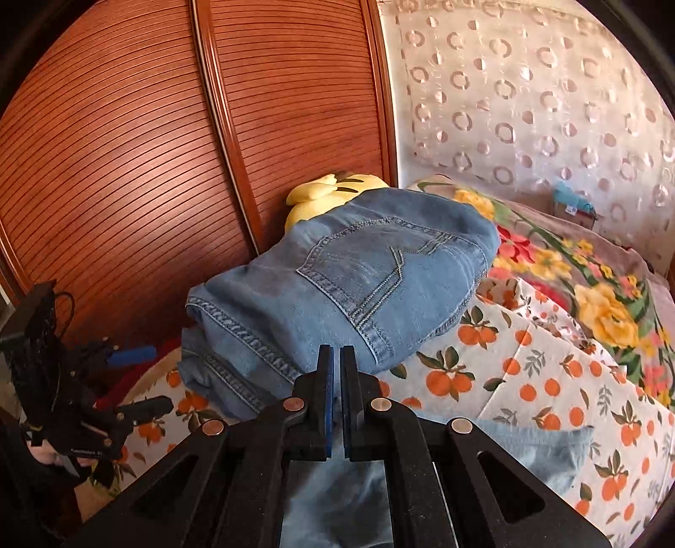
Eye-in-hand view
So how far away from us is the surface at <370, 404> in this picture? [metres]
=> About 0.08 metres
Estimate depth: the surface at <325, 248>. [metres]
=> About 0.18 metres
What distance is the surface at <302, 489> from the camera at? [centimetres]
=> About 13 centimetres
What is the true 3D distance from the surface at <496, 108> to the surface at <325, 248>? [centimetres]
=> About 181 centimetres
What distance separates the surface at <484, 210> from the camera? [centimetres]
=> About 88 centimetres
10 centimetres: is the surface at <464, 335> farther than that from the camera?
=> Yes
